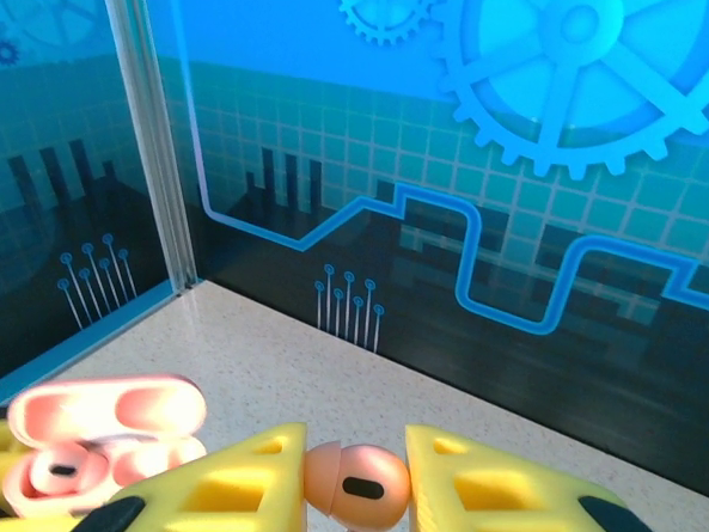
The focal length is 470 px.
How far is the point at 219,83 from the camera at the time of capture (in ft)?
2.25

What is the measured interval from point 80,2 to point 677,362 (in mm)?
879

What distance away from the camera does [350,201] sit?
655mm

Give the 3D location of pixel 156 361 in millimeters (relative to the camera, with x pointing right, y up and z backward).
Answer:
(-311, -150, -726)

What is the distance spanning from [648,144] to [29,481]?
51.7cm

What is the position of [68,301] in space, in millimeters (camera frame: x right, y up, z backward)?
(-469, -59, -758)

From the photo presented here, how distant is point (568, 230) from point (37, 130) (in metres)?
0.70

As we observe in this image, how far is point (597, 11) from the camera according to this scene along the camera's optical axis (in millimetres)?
418

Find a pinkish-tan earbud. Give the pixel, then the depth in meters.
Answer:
(359,482), 0.083 meters

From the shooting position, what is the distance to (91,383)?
154mm

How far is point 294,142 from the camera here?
663 mm

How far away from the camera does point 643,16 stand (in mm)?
403

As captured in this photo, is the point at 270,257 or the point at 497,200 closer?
the point at 497,200

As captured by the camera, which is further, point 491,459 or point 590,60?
point 590,60

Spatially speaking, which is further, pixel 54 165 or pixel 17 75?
pixel 54 165

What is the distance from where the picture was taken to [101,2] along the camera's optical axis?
660mm

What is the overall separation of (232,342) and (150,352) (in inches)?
5.11

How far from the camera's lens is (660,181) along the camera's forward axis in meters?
0.45
